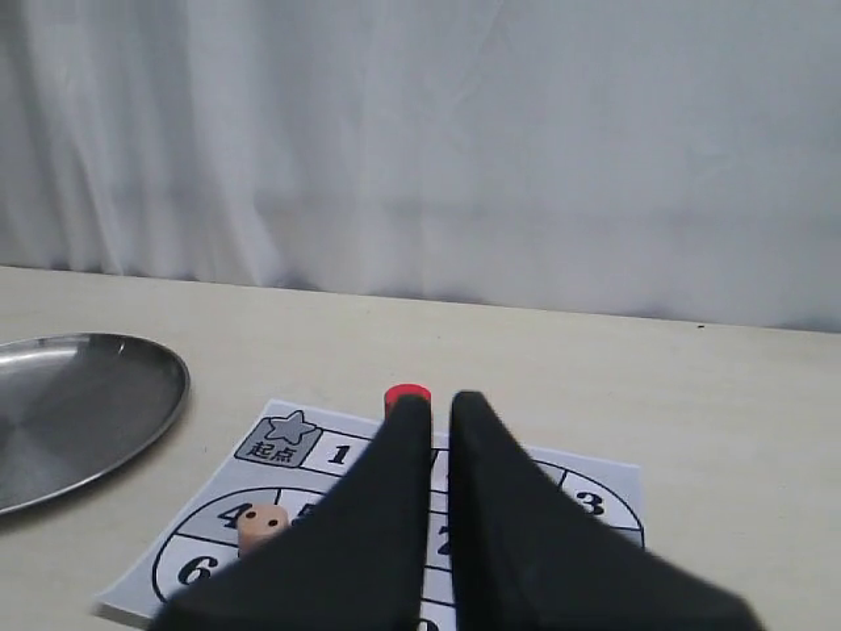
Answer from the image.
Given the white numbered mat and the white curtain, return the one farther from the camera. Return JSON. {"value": "white curtain"}
